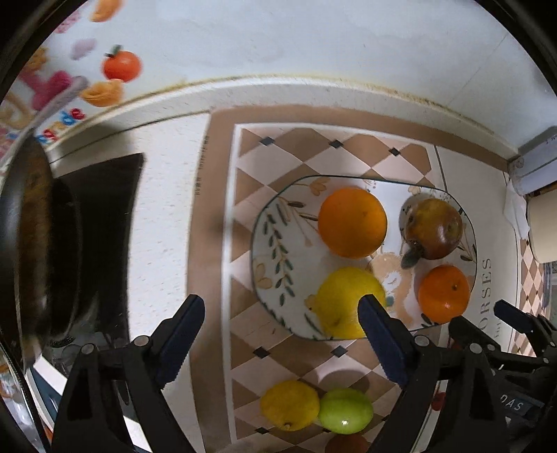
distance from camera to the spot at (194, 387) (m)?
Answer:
0.194 m
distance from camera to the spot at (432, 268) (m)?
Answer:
0.207 m
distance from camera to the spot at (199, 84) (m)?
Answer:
0.209 m
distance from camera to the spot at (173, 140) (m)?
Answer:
0.244 m
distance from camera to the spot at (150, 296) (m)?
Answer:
0.212 m
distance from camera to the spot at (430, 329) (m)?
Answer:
0.202 m
